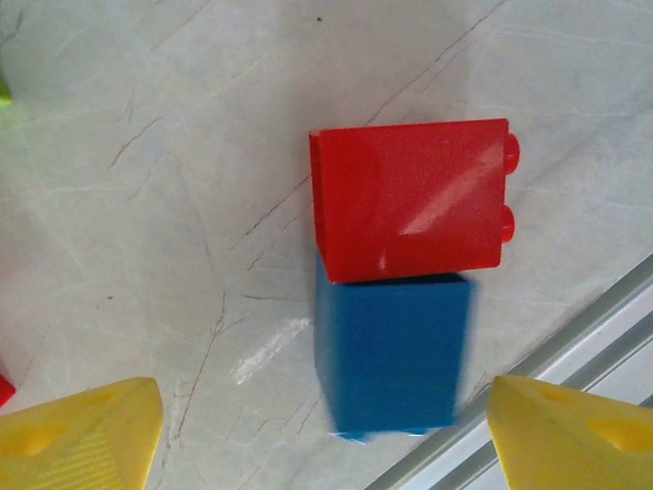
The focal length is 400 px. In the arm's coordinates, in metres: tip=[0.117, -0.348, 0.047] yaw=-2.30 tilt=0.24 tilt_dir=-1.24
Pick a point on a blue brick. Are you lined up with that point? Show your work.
Blue brick: at (393, 352)
Going straight down, the gripper lands at: (324, 397)
Error right in the image ~ 0.015 m
Error up in the image ~ 0.012 m
Image right, in the arm's axes = (cos(yaw), sin(yaw)) = (cos(-2.30), sin(-2.30)) = (-0.666, -0.746)
Image up, in the arm's axes = (-sin(yaw), cos(yaw)) = (0.746, -0.666)
Move = error right * image right + error up * image up = 0.015 * (-0.666, -0.746) + 0.012 * (0.746, -0.666) = (-0.001, -0.019) m
Target = tip + move = (0.117, -0.348) + (-0.001, -0.019) = (0.116, -0.367) m
Distance to move = sqrt((-0.001)**2 + (-0.019)**2) = 0.019 m
Lined up (within 0.02 m)? 0.019 < 0.02, so yes
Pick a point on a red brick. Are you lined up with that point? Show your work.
Red brick: at (408, 199)
Going straight down, the gripper lands at: (324, 397)
Error right in the image ~ 0.017 m
Error up in the image ~ 0.046 m
Image right, in the arm's axes = (cos(yaw), sin(yaw)) = (cos(-2.30), sin(-2.30)) = (-0.666, -0.746)
Image up, in the arm's axes = (-sin(yaw), cos(yaw)) = (0.746, -0.666)
Move = error right * image right + error up * image up = 0.017 * (-0.666, -0.746) + 0.046 * (0.746, -0.666) = (0.023, -0.043) m
Target = tip + move = (0.117, -0.348) + (0.023, -0.043) = (0.140, -0.391) m
Distance to move = sqrt(0.023**2 + (-0.043)**2) = 0.049 m
Lined up (within 0.02 m)? 0.049 >= 0.02, so no
